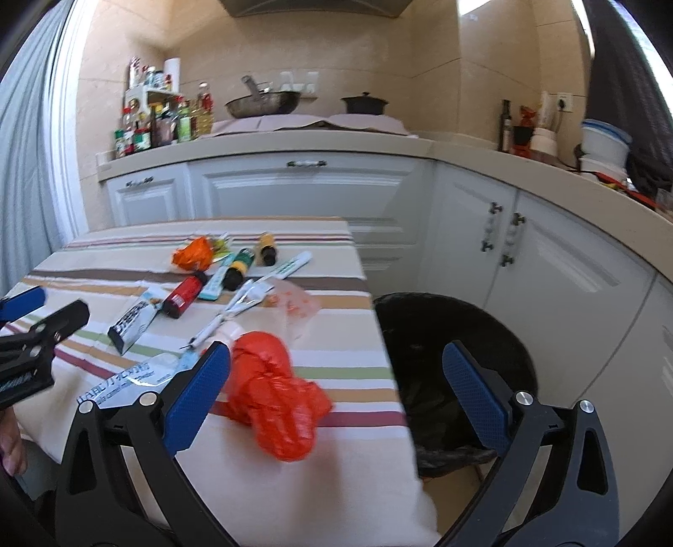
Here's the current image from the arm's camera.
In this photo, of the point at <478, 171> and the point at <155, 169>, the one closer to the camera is the point at <478, 171>.
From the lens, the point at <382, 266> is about 96 centimetres away.
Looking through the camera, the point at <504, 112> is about 69 centimetres away.
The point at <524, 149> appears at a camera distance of 73 centimetres.
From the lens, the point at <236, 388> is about 13 centimetres away.
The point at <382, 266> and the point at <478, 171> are 52 centimetres apart.
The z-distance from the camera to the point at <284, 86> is 98 centimetres.
